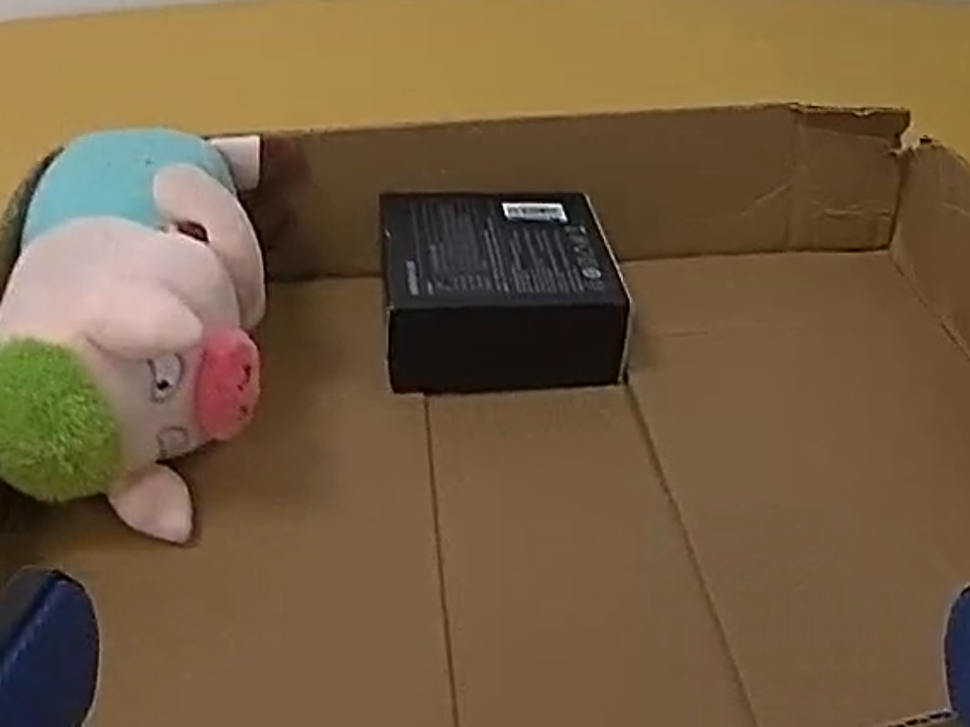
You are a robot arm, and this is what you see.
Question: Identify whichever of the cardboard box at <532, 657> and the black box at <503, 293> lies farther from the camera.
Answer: black box

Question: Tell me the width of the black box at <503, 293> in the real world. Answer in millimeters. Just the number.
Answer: 99

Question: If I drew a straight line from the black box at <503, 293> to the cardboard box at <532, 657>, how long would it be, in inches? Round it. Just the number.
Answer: 6

